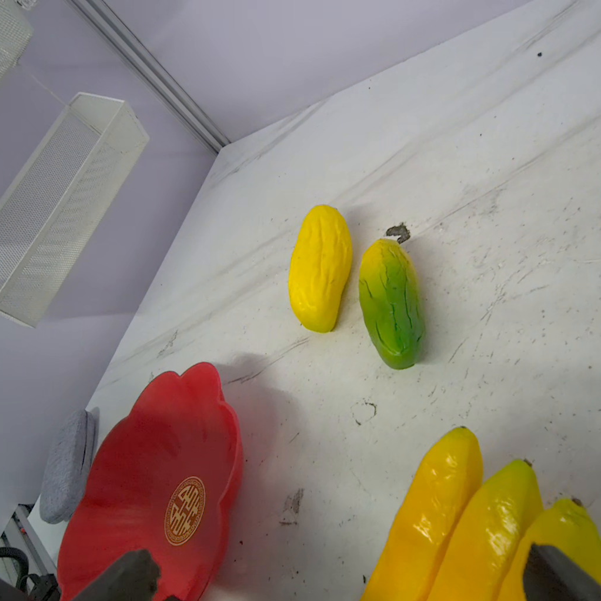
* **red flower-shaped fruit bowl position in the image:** (149, 477)
